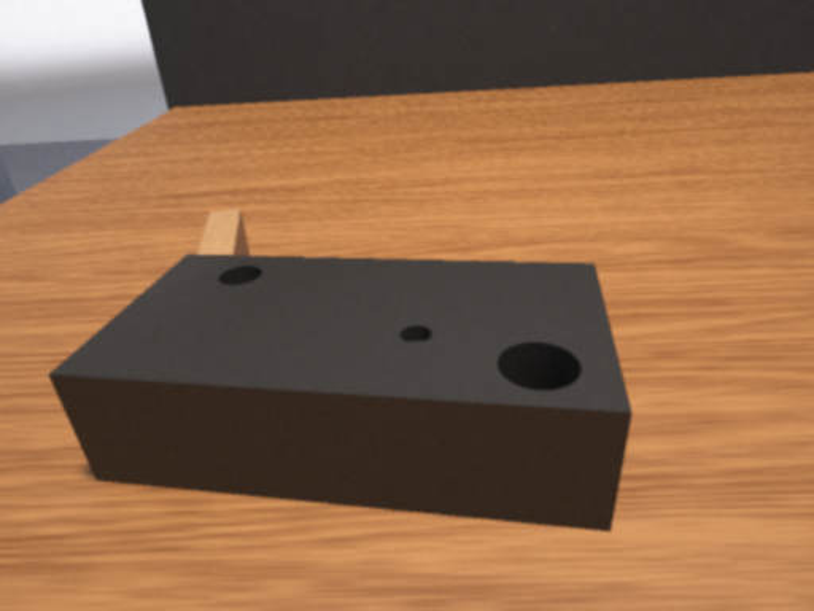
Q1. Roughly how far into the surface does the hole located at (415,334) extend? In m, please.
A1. 0.007 meters

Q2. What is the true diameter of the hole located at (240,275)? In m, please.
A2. 0.020 meters

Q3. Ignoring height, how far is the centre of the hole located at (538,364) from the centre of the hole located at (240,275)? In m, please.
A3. 0.150 meters

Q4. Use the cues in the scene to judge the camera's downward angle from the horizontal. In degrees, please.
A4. 30°

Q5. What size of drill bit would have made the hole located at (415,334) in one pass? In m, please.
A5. 0.013 meters

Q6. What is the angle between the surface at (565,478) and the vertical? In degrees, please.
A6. 0°

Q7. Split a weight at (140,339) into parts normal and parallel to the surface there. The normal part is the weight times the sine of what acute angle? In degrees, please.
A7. 90°

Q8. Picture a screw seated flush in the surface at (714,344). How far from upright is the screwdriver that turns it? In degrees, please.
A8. 0°

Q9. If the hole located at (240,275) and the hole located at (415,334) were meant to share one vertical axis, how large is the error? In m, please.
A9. 0.102 meters

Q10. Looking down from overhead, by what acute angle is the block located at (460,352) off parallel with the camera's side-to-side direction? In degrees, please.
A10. 10°

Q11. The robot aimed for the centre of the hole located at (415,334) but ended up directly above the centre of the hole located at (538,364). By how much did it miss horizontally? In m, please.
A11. 0.048 meters

